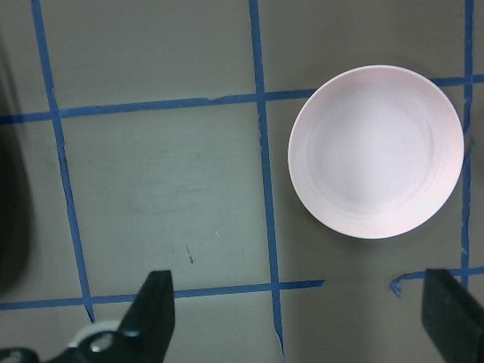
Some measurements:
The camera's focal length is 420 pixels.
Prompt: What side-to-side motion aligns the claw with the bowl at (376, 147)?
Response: right by 0.108 metres

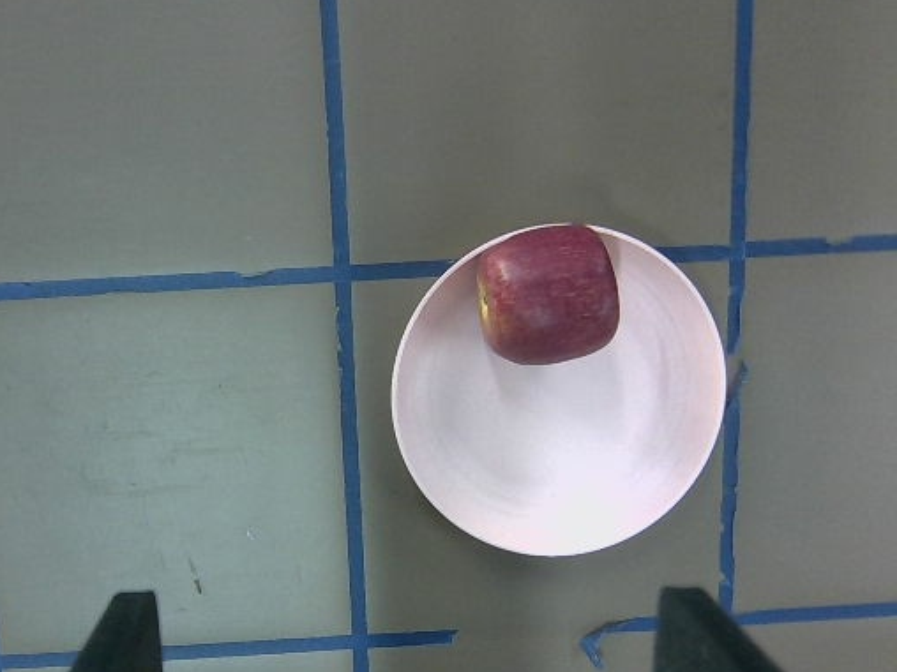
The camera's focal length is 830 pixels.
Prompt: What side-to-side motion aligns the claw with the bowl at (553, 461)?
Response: right by 0.110 metres

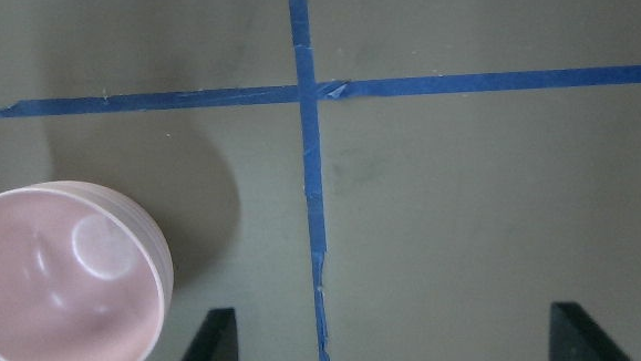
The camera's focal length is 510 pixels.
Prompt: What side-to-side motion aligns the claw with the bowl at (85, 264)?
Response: left by 0.185 metres

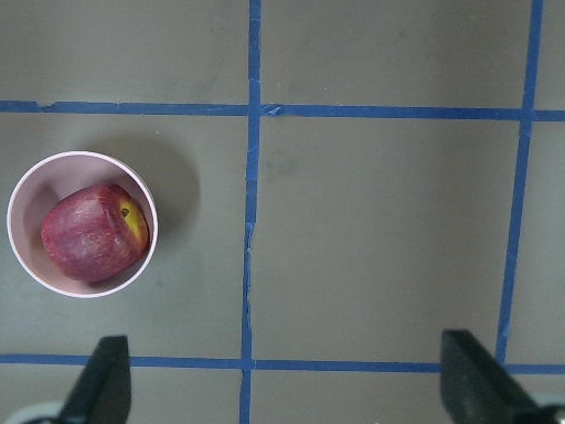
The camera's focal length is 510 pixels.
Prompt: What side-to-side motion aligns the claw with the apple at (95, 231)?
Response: left by 0.126 metres

